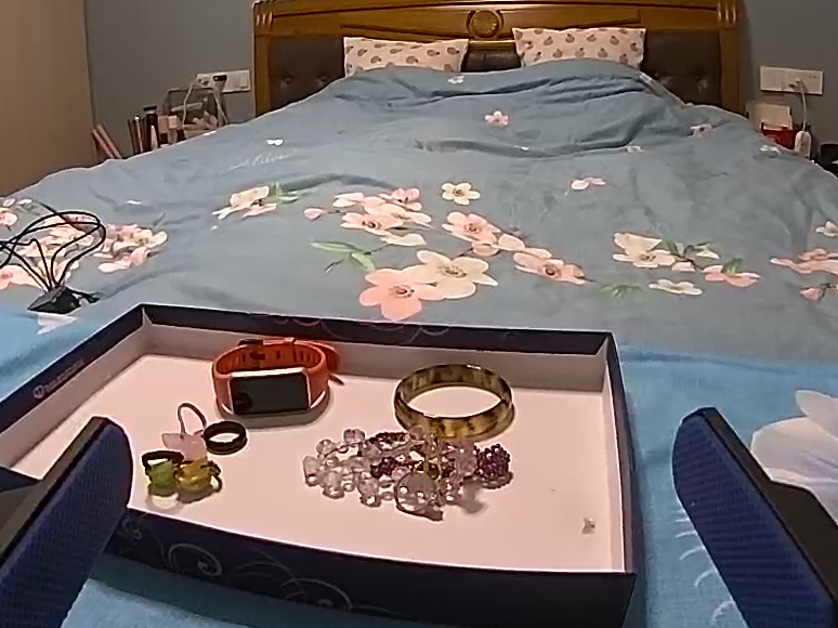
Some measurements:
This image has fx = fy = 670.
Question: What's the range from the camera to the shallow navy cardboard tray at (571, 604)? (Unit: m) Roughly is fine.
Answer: Estimated at 0.19m.

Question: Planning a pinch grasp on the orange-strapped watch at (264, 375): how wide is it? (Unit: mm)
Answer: About 67mm.

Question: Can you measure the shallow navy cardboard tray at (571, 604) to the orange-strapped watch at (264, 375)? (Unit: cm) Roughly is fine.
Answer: approx 20cm

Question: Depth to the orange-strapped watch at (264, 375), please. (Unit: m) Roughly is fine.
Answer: About 0.34m from the camera.

